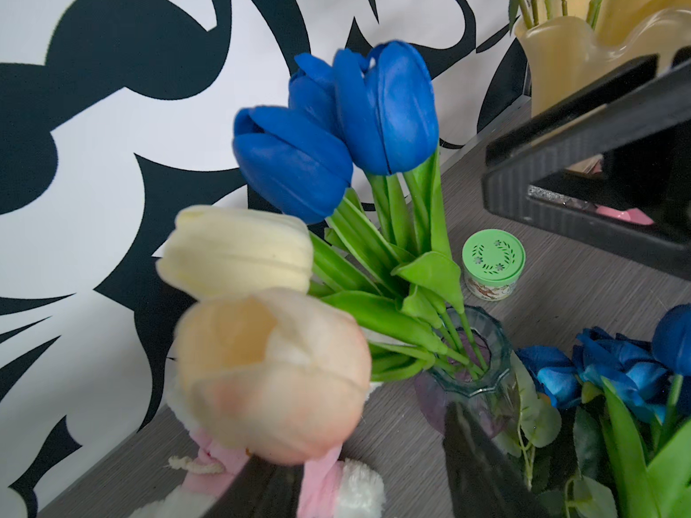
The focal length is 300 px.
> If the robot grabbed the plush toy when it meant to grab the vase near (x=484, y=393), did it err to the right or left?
Left
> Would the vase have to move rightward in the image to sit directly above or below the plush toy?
No
